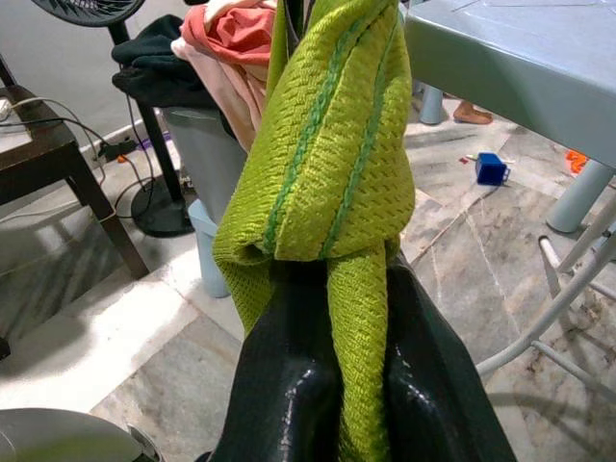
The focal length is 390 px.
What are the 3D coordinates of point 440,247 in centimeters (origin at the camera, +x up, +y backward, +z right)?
(-6.6, -111.9, 37.6)

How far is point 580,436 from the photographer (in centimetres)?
79.6

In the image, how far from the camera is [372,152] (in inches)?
2.40

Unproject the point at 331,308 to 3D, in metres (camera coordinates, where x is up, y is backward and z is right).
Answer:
(-0.013, -0.062, 0.004)

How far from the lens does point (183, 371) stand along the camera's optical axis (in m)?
0.900

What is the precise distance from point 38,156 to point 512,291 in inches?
44.62

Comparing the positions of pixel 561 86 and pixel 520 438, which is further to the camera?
pixel 520 438

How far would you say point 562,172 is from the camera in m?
1.300

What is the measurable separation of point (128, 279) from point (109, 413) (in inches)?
13.96

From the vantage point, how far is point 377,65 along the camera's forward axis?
0.062m

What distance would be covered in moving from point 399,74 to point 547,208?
134.0cm

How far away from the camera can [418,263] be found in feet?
3.568

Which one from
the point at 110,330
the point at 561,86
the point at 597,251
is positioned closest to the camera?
the point at 561,86

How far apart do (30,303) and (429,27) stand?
3.856 feet

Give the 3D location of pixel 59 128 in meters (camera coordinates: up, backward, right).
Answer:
(0.208, -0.843, -0.539)

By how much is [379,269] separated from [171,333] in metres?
1.001

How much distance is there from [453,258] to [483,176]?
0.344 metres

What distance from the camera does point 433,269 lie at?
42.26 inches

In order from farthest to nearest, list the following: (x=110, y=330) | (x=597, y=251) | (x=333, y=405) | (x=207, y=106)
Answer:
(x=110, y=330) → (x=597, y=251) → (x=207, y=106) → (x=333, y=405)

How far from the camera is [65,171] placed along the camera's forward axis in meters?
0.825

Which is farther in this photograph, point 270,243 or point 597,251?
point 597,251

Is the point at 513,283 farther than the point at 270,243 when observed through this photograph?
Yes

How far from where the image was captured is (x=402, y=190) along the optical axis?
64 millimetres
